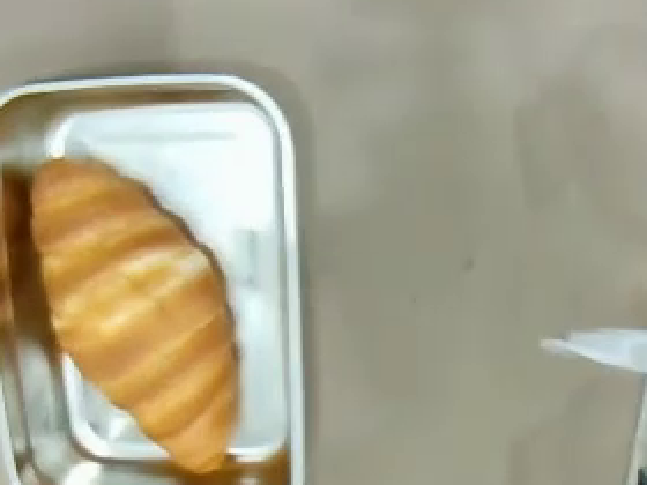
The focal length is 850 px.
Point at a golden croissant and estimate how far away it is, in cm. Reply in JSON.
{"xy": [135, 289], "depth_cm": 32.1}
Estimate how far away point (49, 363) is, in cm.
36.1
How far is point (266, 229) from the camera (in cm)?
35.5
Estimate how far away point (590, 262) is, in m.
0.355
